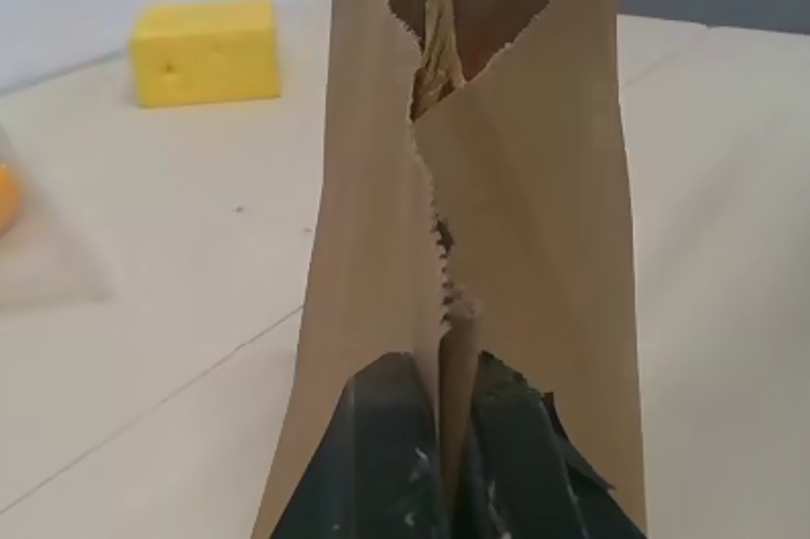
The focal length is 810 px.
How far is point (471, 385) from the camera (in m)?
0.076
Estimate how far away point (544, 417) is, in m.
0.074
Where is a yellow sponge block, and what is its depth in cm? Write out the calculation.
Pixel: (206, 49)
Opposite edges: (131, 57), (275, 48)
Size in pixels = √((275 - 131)² + (57 - 48)²) = 144 px
Physical size ≈ 10.6 cm
Distance from the camera = focal length × physical size / size in pixels = 810 × 10.6 / 144 = 59.6 cm
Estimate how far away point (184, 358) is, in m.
0.337
